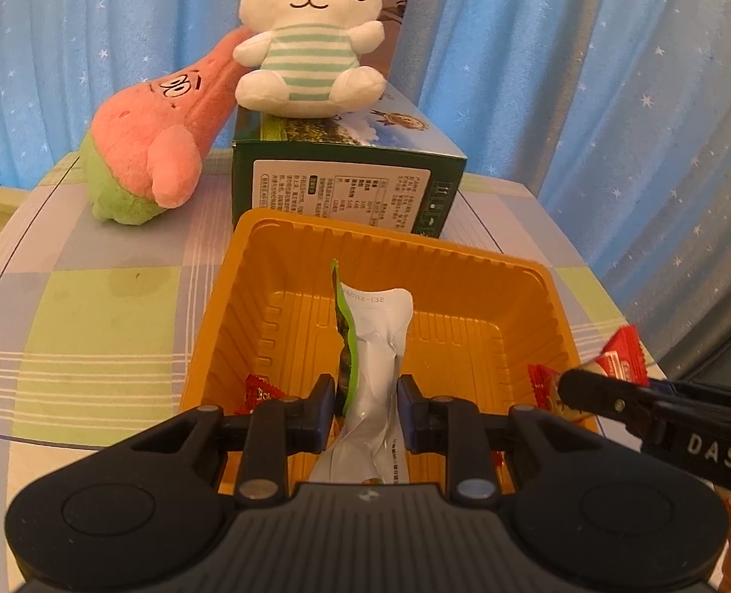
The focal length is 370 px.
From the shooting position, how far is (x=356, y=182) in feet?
0.993

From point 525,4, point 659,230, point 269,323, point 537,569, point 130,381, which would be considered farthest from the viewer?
point 659,230

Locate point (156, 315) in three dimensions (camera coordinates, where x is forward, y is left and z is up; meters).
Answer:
(0.280, 0.177, -0.016)

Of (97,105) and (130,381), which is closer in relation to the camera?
(130,381)

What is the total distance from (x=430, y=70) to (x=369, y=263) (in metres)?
0.415

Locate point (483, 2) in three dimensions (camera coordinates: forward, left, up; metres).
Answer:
(0.450, -0.196, 0.490)

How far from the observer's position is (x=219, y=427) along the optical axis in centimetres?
8.8

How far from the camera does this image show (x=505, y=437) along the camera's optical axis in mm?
89

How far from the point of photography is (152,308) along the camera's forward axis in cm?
28.2

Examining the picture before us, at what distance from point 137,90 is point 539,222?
576mm

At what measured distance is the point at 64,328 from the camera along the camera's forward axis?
0.795 ft

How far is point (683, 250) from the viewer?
0.725 m

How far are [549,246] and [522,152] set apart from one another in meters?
0.216

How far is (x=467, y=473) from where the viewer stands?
2.55 inches

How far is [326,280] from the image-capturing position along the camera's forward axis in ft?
1.021

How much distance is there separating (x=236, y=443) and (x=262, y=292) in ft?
0.683

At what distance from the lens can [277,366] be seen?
272 millimetres

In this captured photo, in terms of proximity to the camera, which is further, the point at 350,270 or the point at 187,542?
the point at 350,270

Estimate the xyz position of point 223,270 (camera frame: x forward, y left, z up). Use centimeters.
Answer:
(23.6, 9.5, 1.7)

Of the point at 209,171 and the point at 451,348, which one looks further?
the point at 209,171

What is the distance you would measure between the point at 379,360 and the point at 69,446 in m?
0.236

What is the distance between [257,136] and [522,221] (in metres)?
0.412

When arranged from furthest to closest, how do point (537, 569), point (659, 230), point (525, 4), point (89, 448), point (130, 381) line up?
point (659, 230) → point (525, 4) → point (130, 381) → point (89, 448) → point (537, 569)
